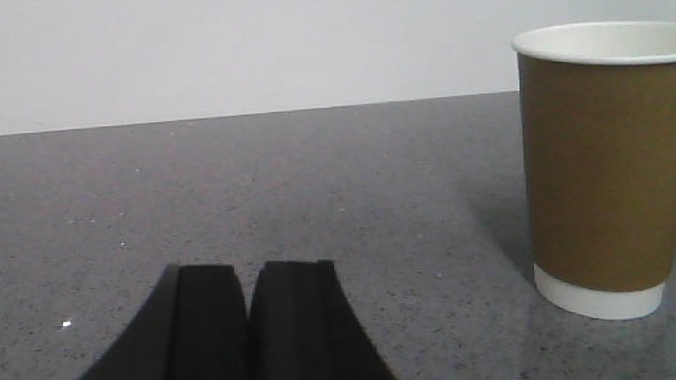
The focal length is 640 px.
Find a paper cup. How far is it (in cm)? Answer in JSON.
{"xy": [604, 170], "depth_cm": 28.1}
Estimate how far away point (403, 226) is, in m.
0.421
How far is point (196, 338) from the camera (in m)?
0.092
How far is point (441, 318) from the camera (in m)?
0.325
